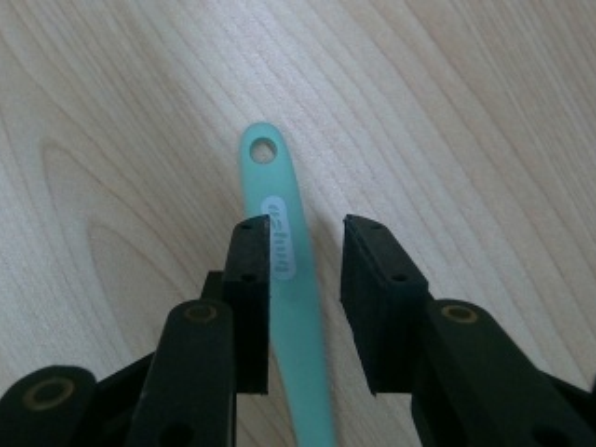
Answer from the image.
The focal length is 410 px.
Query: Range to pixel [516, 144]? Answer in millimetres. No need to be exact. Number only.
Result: 131
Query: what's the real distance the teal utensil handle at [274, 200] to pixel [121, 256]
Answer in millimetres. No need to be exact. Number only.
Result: 51
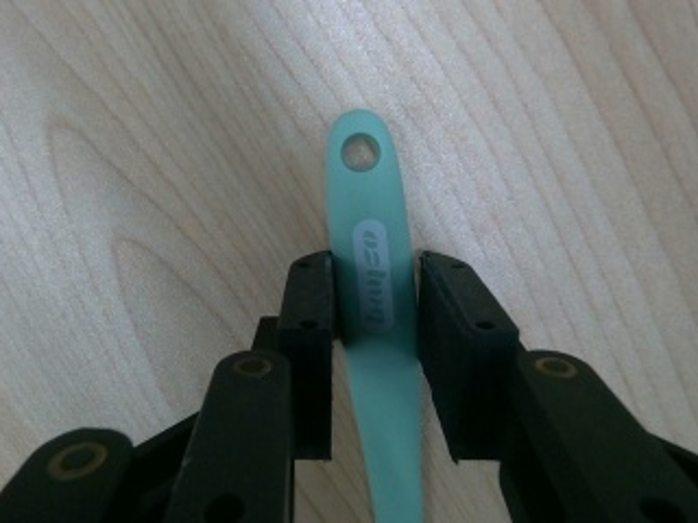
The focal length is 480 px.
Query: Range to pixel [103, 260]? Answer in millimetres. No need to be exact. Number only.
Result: 107
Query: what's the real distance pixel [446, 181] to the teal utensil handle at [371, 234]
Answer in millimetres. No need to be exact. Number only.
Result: 28
